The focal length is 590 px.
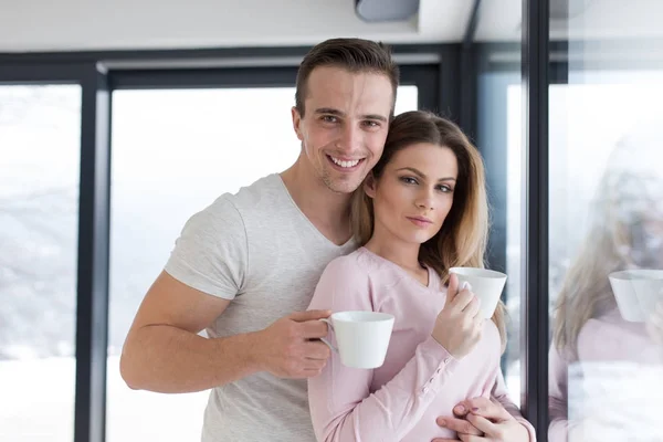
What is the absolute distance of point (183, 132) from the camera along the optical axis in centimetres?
254

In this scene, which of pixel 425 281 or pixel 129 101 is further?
pixel 129 101

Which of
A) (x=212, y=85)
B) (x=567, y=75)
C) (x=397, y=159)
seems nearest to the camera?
(x=567, y=75)

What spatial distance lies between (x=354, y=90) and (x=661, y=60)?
68 cm

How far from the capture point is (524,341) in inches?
45.1

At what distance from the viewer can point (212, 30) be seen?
222 cm

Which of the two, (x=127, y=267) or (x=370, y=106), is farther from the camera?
(x=127, y=267)

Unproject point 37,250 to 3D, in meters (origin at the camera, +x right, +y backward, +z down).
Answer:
(-1.30, -2.59, 0.13)

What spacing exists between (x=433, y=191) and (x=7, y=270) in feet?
7.26

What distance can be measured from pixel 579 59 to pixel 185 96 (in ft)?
6.44

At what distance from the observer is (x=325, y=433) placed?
983mm

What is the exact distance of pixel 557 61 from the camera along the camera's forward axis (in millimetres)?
1001

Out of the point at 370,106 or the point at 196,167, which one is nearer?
the point at 370,106

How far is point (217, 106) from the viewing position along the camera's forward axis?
8.30ft

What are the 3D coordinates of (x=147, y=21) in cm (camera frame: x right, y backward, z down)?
(-70, -222, -76)

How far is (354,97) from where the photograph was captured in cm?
117

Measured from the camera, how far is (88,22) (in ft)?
7.35

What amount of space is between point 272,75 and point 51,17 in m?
0.87

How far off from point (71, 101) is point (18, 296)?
90 cm

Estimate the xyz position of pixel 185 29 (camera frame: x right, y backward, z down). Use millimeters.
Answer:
(-555, -2219, -727)

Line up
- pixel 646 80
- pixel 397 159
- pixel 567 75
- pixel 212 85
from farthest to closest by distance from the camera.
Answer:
pixel 212 85 > pixel 397 159 > pixel 567 75 > pixel 646 80

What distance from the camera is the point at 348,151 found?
1.15 meters

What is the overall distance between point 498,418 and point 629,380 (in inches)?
16.7
